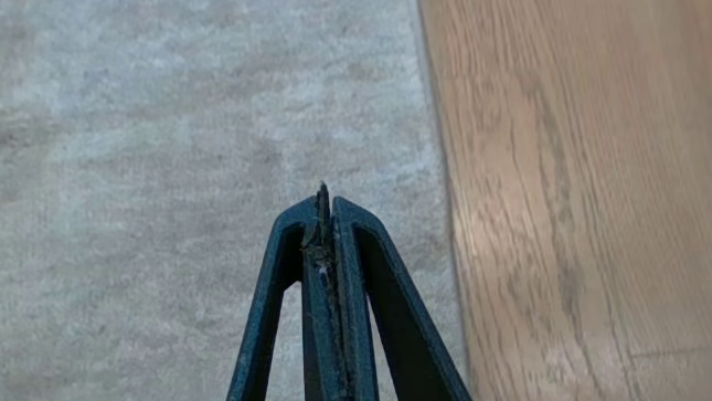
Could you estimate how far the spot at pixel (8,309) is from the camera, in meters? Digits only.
0.658
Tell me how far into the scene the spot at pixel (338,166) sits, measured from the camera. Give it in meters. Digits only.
0.721
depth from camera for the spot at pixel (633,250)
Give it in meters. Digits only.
0.719
